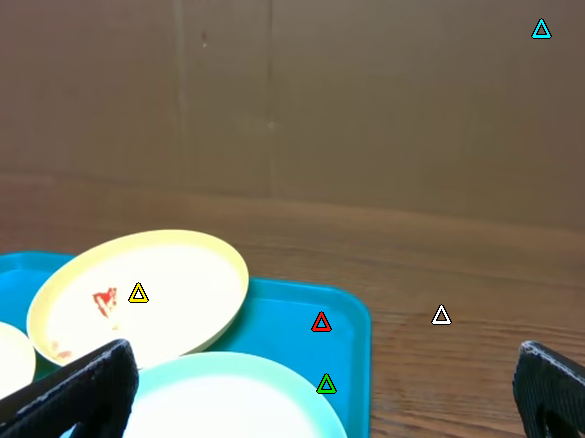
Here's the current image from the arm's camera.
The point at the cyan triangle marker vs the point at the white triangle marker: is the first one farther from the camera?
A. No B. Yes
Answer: B
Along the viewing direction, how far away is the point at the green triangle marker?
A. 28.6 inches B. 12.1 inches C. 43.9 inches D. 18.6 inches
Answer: B
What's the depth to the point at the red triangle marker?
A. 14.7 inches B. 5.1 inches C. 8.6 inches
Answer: A
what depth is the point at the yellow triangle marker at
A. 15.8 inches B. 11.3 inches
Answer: A
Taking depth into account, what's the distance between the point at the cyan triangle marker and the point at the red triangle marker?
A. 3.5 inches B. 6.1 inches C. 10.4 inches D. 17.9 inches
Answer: D
